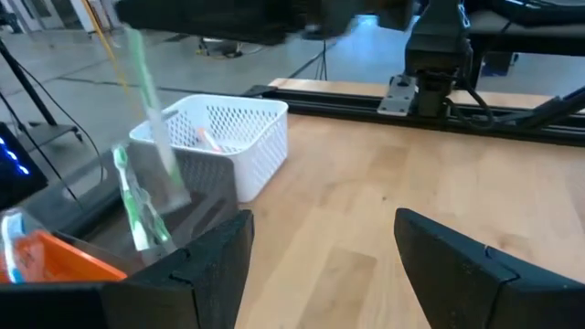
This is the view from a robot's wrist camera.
Calculate the end-effector-frame translation, excluding approach, that aligns the gripper with the orange basket near 51,261. (Unit: mm)
271 to the left / 147 down

Is the white basket near 244,122 within a radius of 210 mm around the gripper fingertips?
No

Find the depth of the orange basket near 51,261. (Unit: mm)
313

